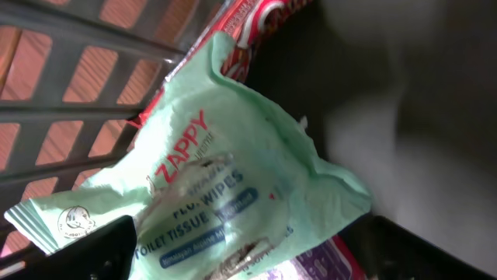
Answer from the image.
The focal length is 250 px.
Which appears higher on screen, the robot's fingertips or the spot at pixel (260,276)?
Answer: the robot's fingertips
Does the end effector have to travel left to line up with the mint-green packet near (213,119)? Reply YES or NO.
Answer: YES
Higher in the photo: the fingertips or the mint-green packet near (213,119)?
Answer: the mint-green packet near (213,119)
